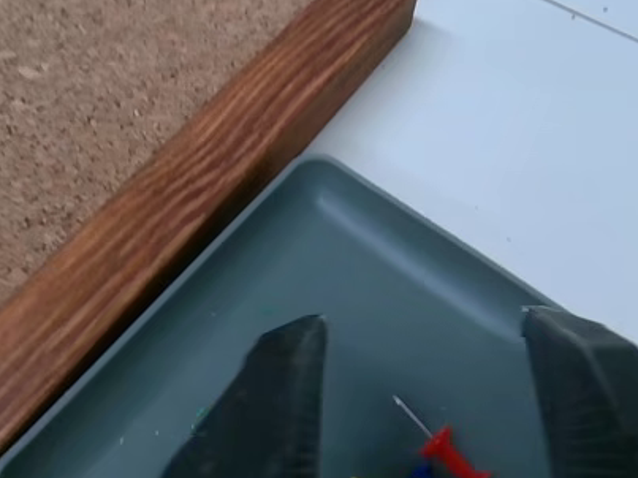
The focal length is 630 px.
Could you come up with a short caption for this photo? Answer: A gripper reaches over a dark tray beside a wood-framed cork board.
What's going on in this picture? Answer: Two dark gripper fingers hover over a grey tray holding a red pushpin, with a wood-framed cork surface and a white surface alongside.
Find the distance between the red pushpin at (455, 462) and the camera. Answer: Maybe 4.7 inches.
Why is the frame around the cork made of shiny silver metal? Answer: It isn't; the frame is brown wood.
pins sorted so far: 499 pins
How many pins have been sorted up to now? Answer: So far, 499 pins have been sorted.
